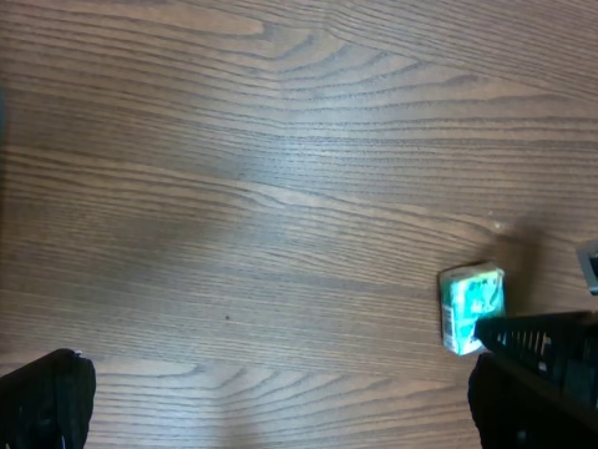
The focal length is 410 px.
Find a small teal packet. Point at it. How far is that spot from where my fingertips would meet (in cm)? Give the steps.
Where the fingertips would meet: pixel (273, 369), depth ≈ 9.5 cm
Small teal packet: pixel (471, 284), depth ≈ 35.0 cm
Ahead = object depth − fingertip depth = 35.0 − 9.5 = 25.5 cm
Right of the fingertips ≈ 16.9 cm
Down from the fingertips ≈ 1.7 cm
Distance = √(ahead² + right² + down²) = √(25.5² + 16.9² + 1.7²) = 30.6 cm
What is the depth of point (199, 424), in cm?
36.1
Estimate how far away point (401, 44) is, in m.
0.326
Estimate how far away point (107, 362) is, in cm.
33.7
